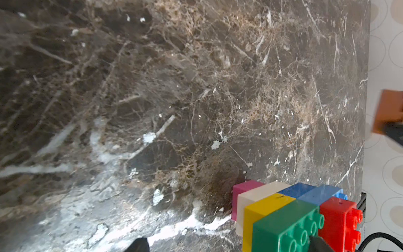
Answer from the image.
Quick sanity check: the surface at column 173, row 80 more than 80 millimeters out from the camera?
Yes.

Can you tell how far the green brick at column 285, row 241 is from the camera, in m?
About 0.130 meters.

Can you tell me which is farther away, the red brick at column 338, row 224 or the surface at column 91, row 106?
The red brick at column 338, row 224.

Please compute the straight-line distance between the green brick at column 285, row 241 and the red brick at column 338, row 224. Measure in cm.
About 6.1 centimeters.

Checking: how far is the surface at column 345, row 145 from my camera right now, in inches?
About 18.4 inches.

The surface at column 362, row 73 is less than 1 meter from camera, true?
Yes.

